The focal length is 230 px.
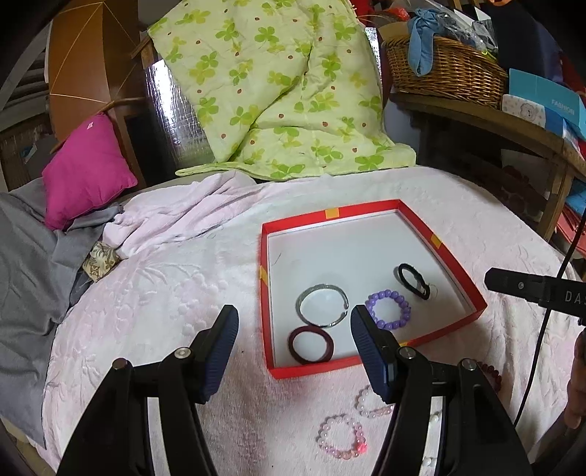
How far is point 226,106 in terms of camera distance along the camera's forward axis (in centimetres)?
69.5

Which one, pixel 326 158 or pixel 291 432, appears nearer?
pixel 291 432

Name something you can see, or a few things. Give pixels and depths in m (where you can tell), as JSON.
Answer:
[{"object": "purple bead bracelet", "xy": [389, 309]}, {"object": "red-rimmed box lid", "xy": [440, 253], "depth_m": 0.290}, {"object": "black hair tie", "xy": [413, 281]}, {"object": "silver bangle", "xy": [321, 306]}, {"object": "dark maroon ring", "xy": [310, 345]}, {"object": "wicker basket", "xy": [447, 70]}]

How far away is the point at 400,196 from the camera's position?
1.561ft

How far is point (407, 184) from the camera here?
0.528 metres

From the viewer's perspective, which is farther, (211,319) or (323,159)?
(323,159)

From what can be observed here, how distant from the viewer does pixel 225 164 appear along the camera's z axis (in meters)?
0.646

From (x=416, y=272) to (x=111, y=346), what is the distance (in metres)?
0.488

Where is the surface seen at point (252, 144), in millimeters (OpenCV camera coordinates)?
(-151, -405, 771)

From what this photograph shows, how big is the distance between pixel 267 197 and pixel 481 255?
512 mm

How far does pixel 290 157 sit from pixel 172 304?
1.931 feet

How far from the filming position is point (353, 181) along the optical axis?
0.568 meters

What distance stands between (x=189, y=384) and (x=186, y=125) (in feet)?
3.361

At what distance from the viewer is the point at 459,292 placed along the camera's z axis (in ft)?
0.801

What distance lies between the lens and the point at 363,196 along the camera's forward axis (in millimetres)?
494

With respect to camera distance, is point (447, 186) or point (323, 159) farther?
point (323, 159)

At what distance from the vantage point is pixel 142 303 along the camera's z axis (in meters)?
0.326

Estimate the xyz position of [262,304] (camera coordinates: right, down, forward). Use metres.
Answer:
(-0.035, 0.063, 0.258)
